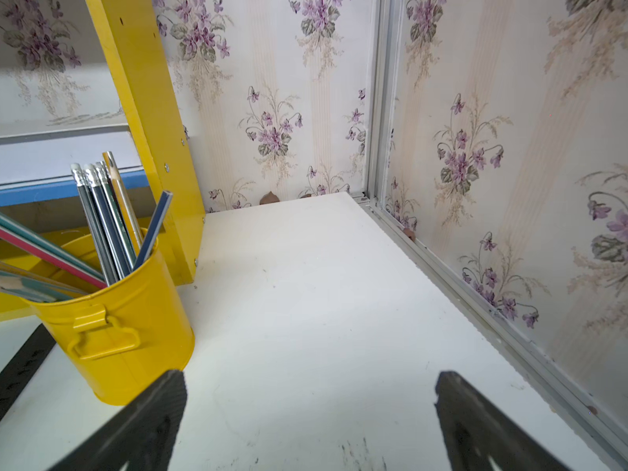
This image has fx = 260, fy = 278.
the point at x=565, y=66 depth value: 11 inches.
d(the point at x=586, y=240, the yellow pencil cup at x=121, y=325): 17 inches.
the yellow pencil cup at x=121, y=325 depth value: 7 inches.
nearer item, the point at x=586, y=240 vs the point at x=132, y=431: The point at x=132, y=431.
